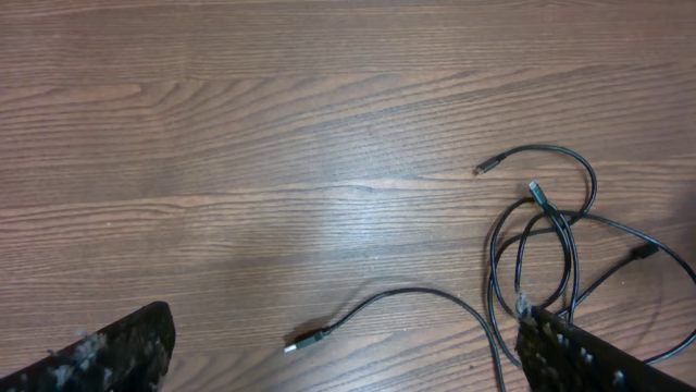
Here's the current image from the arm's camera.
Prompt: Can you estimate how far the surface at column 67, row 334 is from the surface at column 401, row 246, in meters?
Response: 0.338 meters.

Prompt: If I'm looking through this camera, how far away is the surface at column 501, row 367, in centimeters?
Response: 37.5 centimeters.

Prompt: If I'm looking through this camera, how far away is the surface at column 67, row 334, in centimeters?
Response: 33.5 centimeters.

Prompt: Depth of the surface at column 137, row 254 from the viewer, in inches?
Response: 13.8 inches.

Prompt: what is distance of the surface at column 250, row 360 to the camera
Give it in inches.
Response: 13.8 inches.

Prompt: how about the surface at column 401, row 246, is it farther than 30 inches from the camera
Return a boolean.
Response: False

